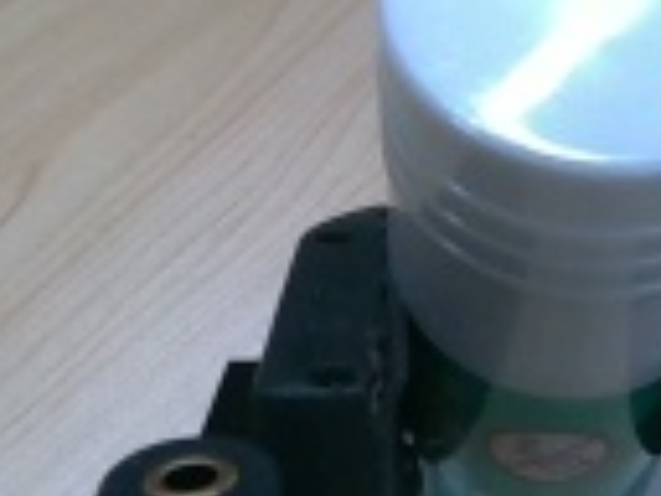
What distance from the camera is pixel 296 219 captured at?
306 mm

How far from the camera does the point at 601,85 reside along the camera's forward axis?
0.219 ft

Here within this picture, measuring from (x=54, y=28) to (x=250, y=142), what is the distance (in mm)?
75

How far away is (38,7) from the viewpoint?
0.353 meters

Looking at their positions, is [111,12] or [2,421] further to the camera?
[111,12]

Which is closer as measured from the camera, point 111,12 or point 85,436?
point 85,436

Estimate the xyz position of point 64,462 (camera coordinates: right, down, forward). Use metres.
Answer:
(-0.060, 0.049, 0.261)

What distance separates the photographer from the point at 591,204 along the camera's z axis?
0.216 feet

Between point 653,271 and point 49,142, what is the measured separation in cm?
26.9

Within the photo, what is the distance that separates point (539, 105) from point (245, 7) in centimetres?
30.2

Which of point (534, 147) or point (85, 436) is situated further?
point (85, 436)

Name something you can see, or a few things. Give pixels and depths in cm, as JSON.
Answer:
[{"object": "small bottle", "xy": [586, 136], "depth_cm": 6.4}]

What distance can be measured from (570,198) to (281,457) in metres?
0.026

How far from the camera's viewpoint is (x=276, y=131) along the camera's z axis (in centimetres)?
32.6

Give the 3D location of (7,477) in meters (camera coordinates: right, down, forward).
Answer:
(-0.071, 0.051, 0.258)

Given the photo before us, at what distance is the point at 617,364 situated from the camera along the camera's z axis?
79 millimetres

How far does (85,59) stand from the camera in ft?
1.116

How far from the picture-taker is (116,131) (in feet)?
1.061
